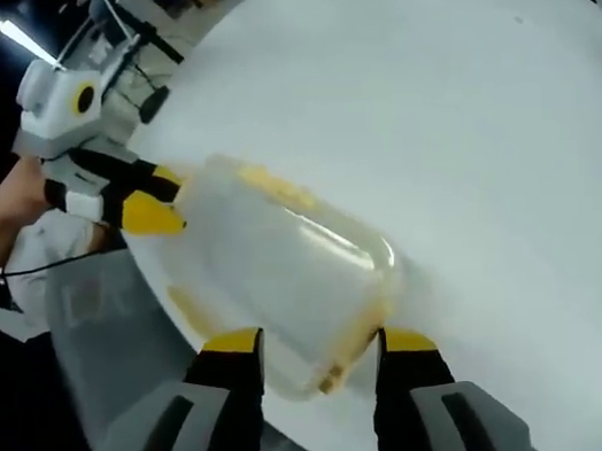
(1) i need the depth for the container at (278,275)
[A] 0.13 m [B] 0.20 m
Solution: B
(2) Estimate how far from the lens the spot at pixel (263,249) is.
[A] 0.05 m [B] 0.11 m [C] 0.21 m
Solution: C
(3) Tell which is farther away: the spot at pixel (391,194) or the spot at pixel (113,279).
[A] the spot at pixel (391,194) [B] the spot at pixel (113,279)
Solution: B
(4) distance from camera to the spot at pixel (172,248)?
[A] 0.29 m [B] 0.06 m [C] 0.14 m
Solution: A
(5) Out of the spot at pixel (438,155) and the spot at pixel (301,100), which is closer in?
[A] the spot at pixel (301,100) [B] the spot at pixel (438,155)
Solution: B
(6) Please determine how far apart the spot at pixel (391,194) and the container at (278,275) are.
[A] 0.16 m [B] 0.11 m
Solution: B
(7) The spot at pixel (198,231) is how far from the camera?
[A] 0.10 m [B] 0.06 m [C] 0.27 m [D] 0.17 m
Solution: C
